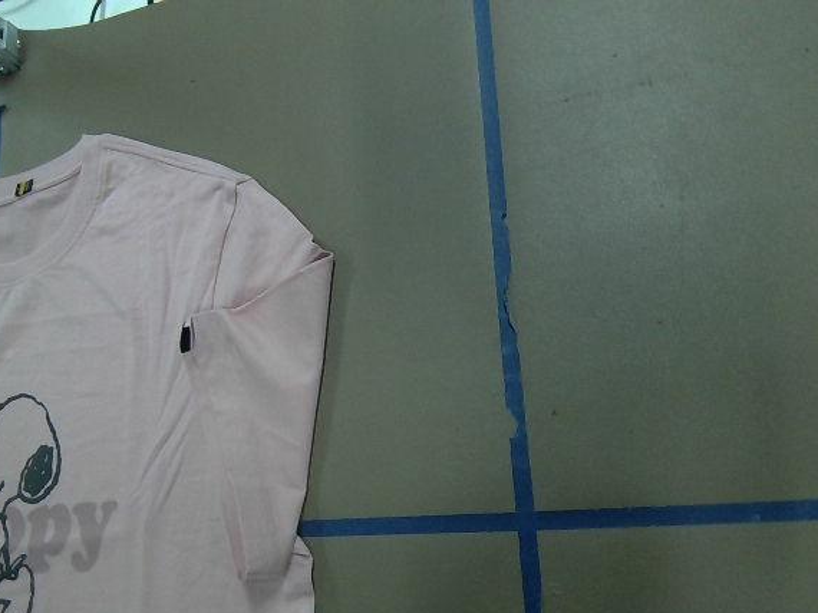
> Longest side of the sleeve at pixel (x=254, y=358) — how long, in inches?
It comes to about 9 inches.
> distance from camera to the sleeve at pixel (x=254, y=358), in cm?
Looks like 42 centimeters.
